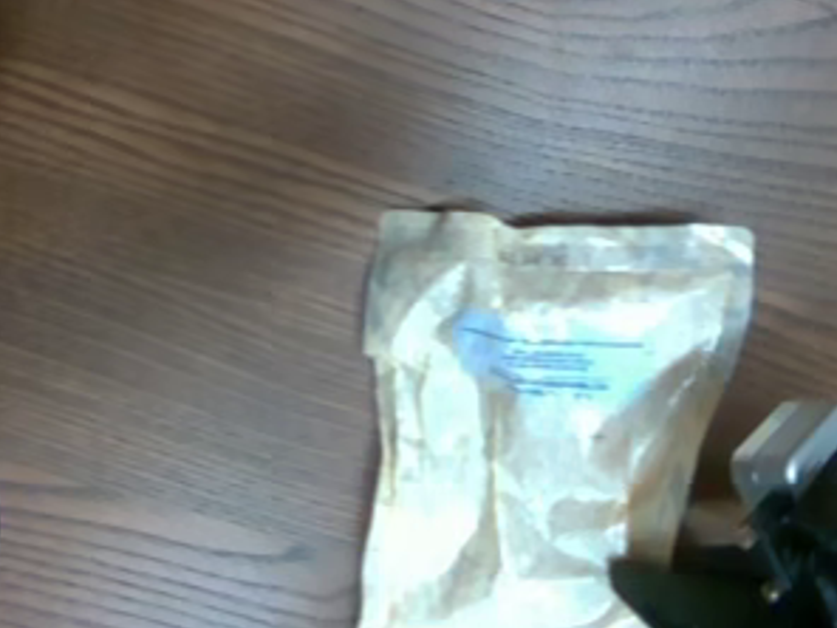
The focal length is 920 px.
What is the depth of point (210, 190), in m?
0.369
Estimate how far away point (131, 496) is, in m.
0.383
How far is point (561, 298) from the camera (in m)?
0.362
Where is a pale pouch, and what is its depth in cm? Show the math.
Position in the image: (555, 335)
Edges: (382, 447), (693, 455)
Apparent span = √((693 − 382)² + (455 − 447)²) = 311 px
Real span ≈ 12.9 cm
Depth = focal length × real span ÷ apparent span = 920 × 12.9 ÷ 311 = 38.2 cm
